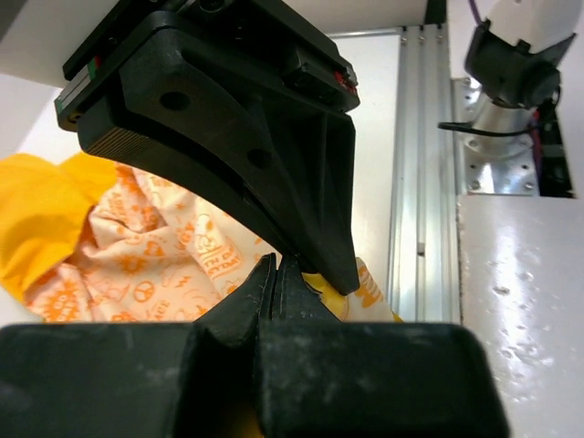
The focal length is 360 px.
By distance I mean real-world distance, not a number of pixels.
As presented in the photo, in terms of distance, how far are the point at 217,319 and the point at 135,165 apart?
2.66 inches

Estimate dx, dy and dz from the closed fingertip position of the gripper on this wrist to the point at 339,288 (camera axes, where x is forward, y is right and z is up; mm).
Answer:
(11, 27, -13)

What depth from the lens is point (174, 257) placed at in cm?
45.8

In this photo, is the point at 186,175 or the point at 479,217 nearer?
the point at 186,175

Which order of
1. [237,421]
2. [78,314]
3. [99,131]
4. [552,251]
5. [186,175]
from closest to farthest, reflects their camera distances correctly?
[237,421]
[99,131]
[186,175]
[552,251]
[78,314]

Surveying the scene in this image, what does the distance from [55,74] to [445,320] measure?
0.40 m

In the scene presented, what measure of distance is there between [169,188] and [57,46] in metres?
0.32

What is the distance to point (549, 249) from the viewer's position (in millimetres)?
402

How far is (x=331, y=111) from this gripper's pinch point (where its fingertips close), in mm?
67

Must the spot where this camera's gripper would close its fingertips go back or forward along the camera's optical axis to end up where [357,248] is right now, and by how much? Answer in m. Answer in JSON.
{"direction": "forward", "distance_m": 0.304}

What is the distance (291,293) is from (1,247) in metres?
0.54

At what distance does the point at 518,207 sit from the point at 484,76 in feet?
0.54

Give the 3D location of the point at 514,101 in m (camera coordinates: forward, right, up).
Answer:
(0.369, 0.228, 0.123)

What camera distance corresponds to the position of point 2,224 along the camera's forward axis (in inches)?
18.48

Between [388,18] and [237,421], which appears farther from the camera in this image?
[388,18]

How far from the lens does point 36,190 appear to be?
47.7 centimetres

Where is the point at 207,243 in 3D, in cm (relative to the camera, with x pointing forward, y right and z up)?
(41.0, -10.1, -2.7)

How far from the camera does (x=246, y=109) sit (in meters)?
0.11

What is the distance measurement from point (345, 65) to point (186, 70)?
3.25 inches

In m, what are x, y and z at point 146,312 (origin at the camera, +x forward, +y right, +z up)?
(0.463, -0.194, -0.122)

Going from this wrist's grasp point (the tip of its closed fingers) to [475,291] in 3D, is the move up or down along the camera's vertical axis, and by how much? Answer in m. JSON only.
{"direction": "down", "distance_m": 0.062}

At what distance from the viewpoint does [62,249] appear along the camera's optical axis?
1.557 ft

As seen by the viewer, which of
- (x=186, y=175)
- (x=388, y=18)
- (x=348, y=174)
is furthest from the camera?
(x=388, y=18)

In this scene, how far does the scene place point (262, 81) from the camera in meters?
0.11

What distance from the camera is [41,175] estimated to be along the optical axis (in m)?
0.49

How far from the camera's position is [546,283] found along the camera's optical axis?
15.22 inches

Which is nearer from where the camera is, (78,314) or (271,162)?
(271,162)
